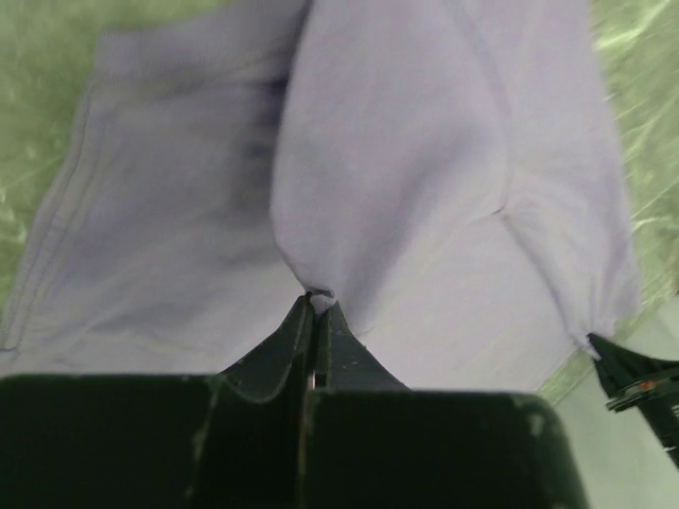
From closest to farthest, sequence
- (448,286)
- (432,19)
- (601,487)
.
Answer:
(432,19)
(448,286)
(601,487)

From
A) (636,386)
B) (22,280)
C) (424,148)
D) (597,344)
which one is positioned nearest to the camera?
(22,280)

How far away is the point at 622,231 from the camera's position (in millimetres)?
441

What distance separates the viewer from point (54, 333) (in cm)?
19.6

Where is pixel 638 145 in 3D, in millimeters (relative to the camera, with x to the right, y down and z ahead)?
(273, -101, 373)

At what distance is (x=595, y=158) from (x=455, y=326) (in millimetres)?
185

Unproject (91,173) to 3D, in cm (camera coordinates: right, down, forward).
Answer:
(-10.0, -3.4, 16.8)

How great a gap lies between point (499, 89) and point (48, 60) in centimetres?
22.3

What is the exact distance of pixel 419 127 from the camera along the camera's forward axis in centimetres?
22.2

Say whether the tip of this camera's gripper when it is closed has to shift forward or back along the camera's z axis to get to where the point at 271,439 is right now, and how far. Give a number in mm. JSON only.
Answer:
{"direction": "back", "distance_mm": 99}

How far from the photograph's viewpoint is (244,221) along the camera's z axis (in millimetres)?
215

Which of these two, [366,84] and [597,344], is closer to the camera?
[366,84]

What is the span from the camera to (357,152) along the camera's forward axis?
8.20 inches

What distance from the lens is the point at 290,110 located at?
0.611 ft

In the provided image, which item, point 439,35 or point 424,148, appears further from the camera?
point 424,148

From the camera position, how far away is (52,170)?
16.1cm

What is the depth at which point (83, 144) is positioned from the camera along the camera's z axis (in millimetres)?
161

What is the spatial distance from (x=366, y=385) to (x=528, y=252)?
13.70 inches

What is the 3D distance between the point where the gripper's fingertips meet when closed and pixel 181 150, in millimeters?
94

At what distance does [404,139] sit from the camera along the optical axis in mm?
221

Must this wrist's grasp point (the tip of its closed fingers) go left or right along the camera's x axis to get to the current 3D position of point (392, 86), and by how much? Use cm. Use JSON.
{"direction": "right", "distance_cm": 3.3}

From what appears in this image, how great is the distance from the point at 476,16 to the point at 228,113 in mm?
140

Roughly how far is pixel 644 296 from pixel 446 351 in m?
0.443

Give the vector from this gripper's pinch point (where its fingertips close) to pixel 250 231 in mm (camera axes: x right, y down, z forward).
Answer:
(-40, -31, 71)

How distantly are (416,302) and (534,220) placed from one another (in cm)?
12.4

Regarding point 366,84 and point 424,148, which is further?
point 424,148

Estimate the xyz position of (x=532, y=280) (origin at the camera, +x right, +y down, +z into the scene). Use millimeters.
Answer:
(196, 24, 417)
